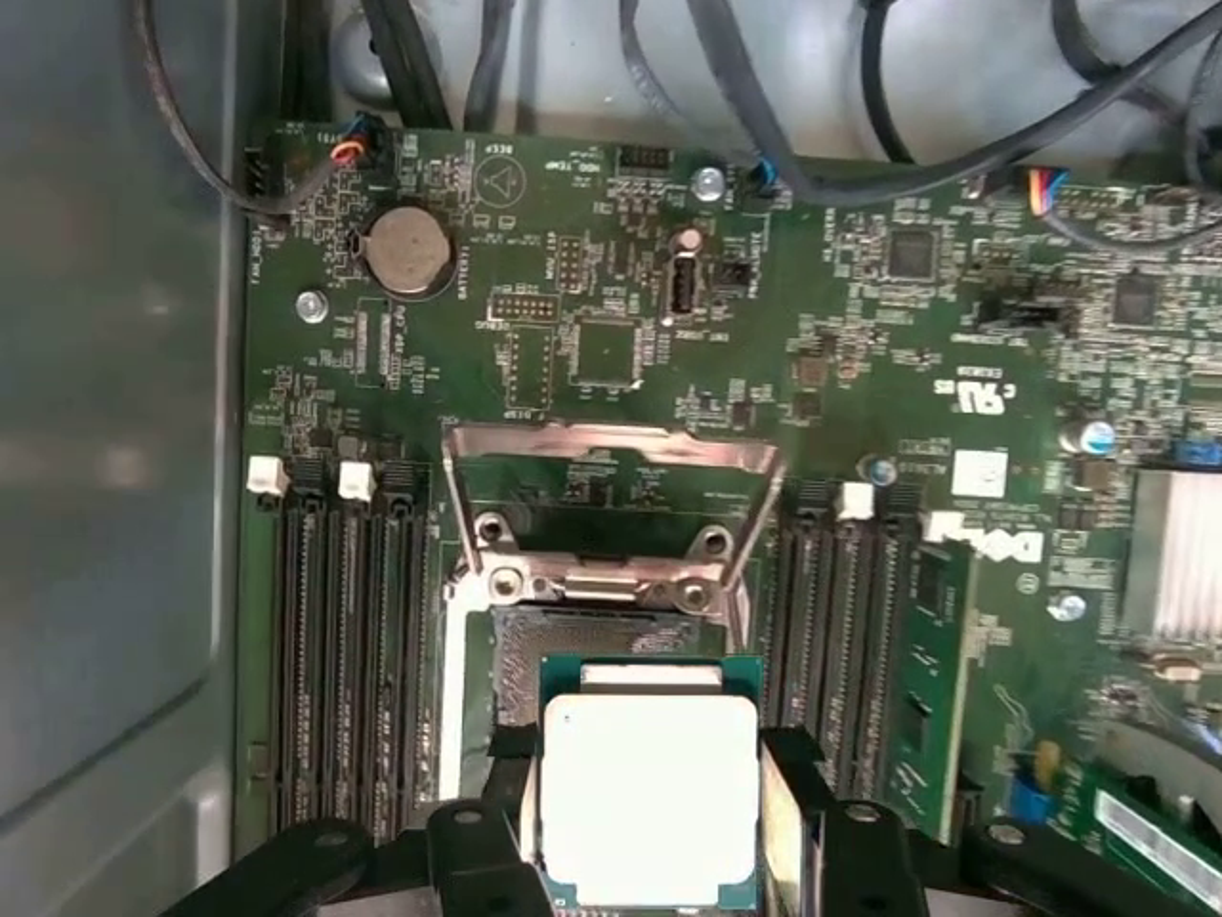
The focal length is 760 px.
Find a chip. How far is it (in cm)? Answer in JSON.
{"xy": [913, 247], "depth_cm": 19.0}
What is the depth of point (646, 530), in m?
0.194
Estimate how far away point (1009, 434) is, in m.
0.194
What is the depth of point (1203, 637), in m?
0.188
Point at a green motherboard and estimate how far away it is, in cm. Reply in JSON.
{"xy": [930, 352], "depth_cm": 19.2}
